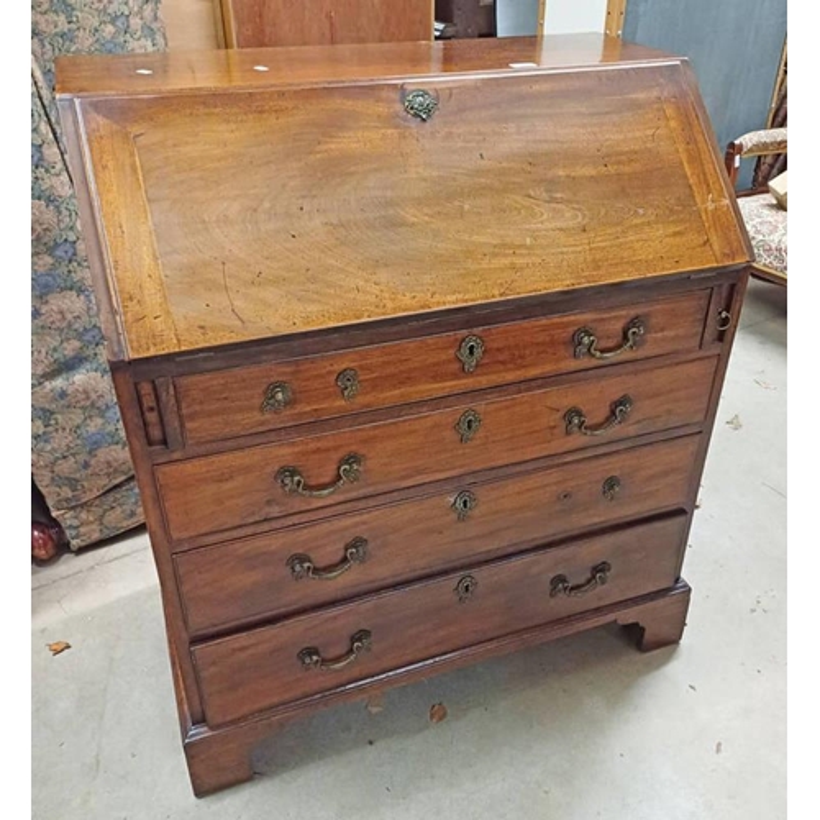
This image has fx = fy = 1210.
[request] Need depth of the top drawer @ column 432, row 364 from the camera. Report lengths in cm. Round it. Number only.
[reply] 163
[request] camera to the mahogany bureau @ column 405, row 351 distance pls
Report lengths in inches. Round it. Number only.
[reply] 63
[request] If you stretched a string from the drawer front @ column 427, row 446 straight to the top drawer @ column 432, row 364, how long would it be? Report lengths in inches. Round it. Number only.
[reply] 5
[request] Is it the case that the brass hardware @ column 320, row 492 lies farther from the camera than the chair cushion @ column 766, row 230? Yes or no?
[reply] no
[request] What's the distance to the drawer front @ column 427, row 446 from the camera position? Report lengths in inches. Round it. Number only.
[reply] 67
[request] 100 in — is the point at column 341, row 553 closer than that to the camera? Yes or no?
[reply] yes
